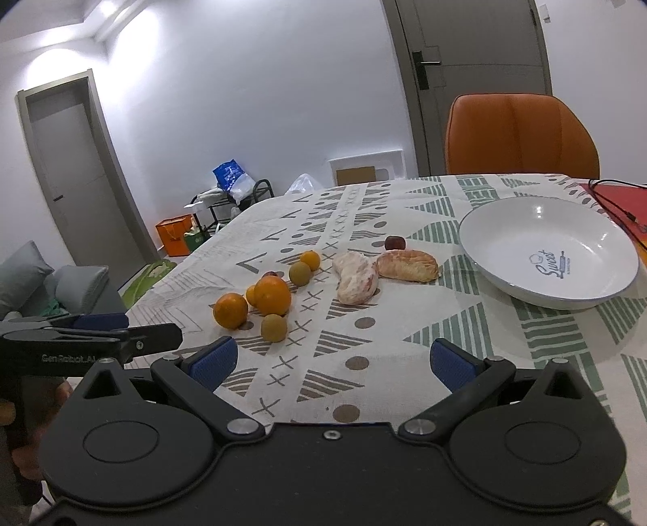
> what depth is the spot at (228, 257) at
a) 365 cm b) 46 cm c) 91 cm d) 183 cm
b)
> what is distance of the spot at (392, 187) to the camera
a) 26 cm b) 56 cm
b)
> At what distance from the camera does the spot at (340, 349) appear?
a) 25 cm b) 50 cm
a)
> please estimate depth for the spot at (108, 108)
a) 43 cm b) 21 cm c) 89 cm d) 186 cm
d)
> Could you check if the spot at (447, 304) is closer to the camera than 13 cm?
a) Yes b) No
b)
